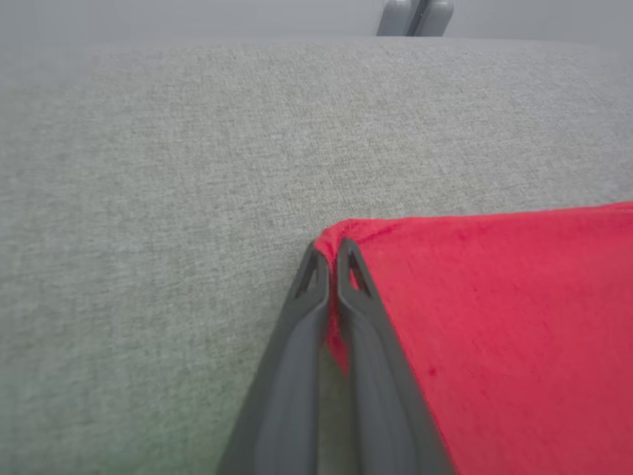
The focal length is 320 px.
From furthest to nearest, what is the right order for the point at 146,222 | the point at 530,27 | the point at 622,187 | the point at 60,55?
the point at 530,27, the point at 60,55, the point at 622,187, the point at 146,222

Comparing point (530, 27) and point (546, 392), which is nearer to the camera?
point (546, 392)

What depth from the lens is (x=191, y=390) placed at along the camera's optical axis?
3.65 inches

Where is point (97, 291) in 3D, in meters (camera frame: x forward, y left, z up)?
(0.103, 0.067, -0.017)

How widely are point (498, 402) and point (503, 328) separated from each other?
0.076ft

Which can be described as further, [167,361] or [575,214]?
[575,214]

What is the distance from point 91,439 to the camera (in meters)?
0.087

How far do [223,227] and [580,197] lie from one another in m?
0.150

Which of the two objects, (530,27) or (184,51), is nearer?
(184,51)

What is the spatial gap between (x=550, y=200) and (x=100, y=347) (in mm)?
172

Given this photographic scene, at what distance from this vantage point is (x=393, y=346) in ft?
0.218

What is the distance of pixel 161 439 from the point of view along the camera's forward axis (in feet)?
0.287

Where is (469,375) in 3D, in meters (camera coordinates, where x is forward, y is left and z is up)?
(0.096, -0.047, -0.042)

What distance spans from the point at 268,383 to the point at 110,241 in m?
0.082

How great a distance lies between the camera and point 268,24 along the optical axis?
42.3 cm

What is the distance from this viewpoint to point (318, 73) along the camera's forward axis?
0.525 ft

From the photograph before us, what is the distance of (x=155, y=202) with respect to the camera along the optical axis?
0.390ft

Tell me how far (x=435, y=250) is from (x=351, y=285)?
4.6cm

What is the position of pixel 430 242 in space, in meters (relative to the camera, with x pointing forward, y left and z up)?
(0.117, -0.043, -0.002)

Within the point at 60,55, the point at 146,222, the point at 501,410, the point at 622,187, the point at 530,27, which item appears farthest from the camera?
the point at 530,27

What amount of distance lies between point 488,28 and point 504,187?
19.93 inches

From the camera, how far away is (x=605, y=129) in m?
0.156

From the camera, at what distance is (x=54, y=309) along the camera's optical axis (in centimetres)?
10.0
